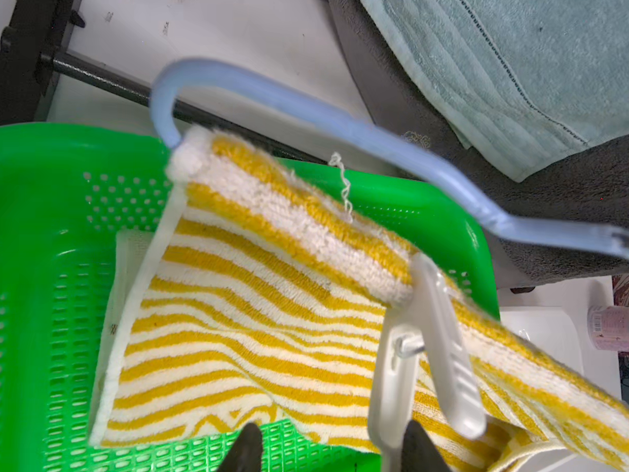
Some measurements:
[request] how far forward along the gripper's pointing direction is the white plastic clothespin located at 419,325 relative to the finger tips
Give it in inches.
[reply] Roughly 0.6 in.
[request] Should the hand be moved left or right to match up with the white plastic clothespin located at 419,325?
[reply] Right.
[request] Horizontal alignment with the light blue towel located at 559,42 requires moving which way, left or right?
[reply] Right.
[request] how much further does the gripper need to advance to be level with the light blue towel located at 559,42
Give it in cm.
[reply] Roughly 19.3 cm.
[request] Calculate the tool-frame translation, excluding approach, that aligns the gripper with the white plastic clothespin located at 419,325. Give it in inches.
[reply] Right by 1.0 in / up by 1.0 in.
